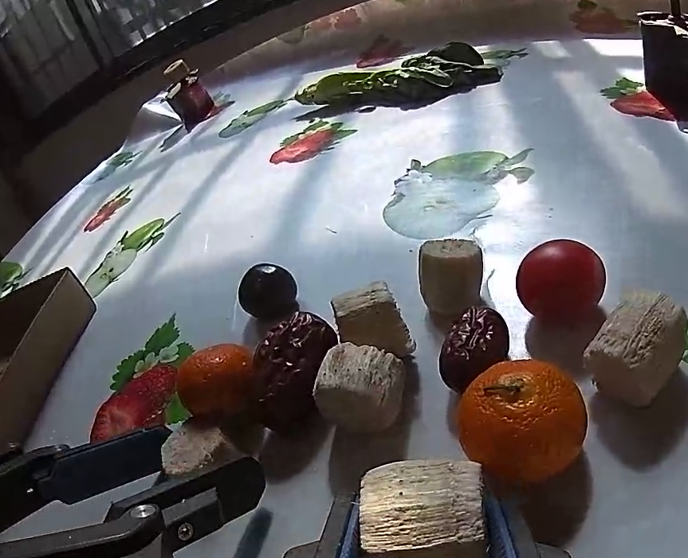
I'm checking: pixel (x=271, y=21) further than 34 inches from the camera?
yes
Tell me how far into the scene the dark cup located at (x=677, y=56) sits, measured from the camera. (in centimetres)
25.4
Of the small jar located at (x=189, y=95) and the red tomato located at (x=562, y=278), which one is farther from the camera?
small jar
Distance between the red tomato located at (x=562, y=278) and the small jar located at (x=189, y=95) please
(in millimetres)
656
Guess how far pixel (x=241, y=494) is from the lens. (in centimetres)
14.1
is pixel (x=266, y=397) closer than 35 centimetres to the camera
yes
